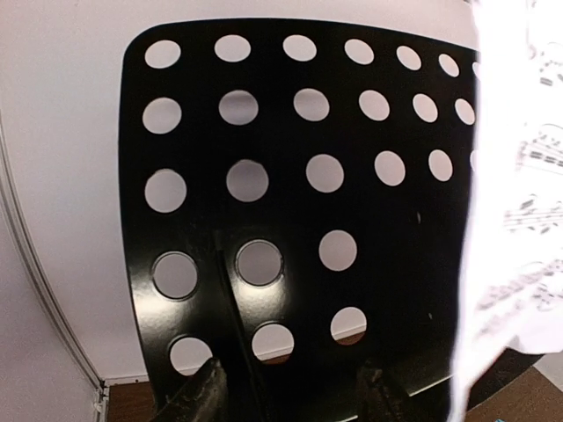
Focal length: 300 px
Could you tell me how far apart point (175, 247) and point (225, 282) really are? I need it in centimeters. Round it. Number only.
3
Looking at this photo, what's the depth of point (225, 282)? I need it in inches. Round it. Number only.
6
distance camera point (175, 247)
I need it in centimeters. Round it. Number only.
14
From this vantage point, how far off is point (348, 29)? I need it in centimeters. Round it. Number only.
18
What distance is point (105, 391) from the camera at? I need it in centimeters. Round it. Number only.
58
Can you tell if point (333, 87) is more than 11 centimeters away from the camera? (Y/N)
Y
